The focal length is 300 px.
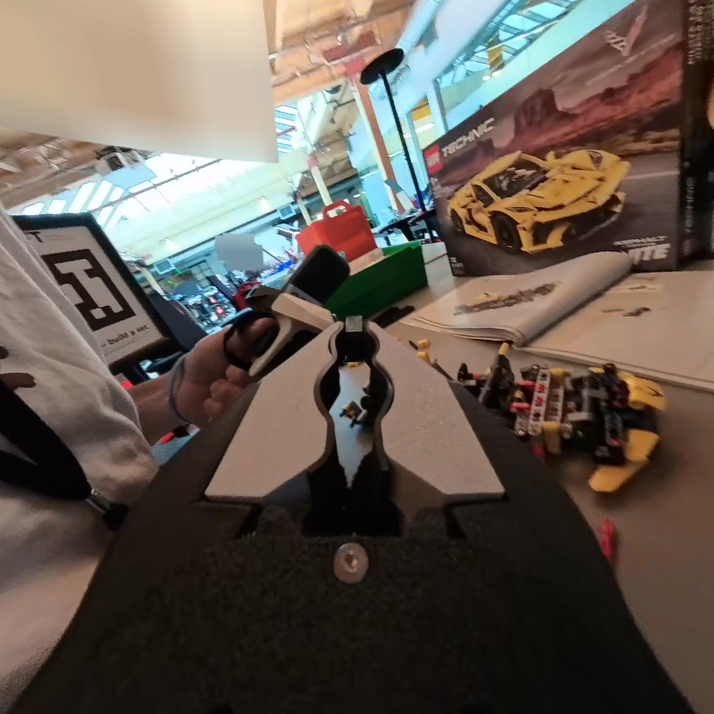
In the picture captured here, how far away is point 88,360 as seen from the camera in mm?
252

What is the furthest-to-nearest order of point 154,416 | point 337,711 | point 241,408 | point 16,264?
point 154,416 → point 16,264 → point 241,408 → point 337,711

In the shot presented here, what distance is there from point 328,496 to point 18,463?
0.189 meters

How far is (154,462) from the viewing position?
0.888 feet

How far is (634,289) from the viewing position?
334 millimetres

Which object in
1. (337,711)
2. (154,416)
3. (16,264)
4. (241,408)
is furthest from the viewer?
(154,416)

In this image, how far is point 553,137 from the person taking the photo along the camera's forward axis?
1.258 feet

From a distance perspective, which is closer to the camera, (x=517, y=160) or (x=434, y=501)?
(x=434, y=501)

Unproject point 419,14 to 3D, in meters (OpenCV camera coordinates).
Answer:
(0.779, -4.287, 3.748)

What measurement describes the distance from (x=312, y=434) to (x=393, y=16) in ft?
20.810

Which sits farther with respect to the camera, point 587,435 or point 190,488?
point 587,435

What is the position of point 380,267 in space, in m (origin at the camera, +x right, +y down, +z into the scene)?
(0.050, -0.195, 0.650)

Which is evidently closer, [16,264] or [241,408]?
[241,408]

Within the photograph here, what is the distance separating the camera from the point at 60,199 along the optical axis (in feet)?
14.203

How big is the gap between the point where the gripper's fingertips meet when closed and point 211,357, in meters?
0.157

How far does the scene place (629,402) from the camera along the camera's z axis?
18.6 centimetres

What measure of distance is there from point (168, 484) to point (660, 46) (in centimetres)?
49.7

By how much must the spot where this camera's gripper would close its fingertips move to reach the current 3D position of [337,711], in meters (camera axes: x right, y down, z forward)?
(-0.002, 0.058, -0.116)

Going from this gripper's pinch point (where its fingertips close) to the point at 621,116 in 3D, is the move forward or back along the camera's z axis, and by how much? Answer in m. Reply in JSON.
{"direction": "forward", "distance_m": 0.169}

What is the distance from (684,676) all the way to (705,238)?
17.57 inches

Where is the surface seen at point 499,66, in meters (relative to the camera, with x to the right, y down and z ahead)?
(2.082, -4.258, 4.384)

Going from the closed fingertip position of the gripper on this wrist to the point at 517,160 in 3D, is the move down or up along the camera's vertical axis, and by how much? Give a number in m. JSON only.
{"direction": "up", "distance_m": 0.270}

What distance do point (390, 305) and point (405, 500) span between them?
2.117 ft

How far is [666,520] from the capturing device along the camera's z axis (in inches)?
5.98

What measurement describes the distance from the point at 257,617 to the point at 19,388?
253mm

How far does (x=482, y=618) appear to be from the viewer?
0.044 metres

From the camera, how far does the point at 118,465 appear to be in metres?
0.230
